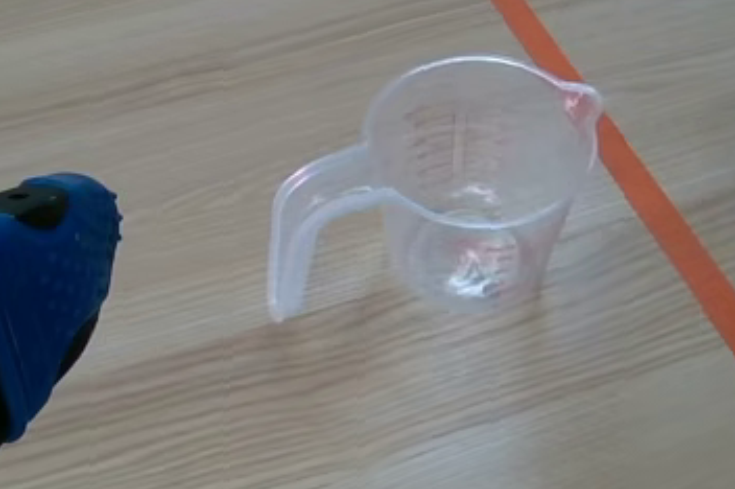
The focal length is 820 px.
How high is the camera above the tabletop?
The camera is at 32.6 cm.
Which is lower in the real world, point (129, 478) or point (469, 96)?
Point (129, 478) is lower.
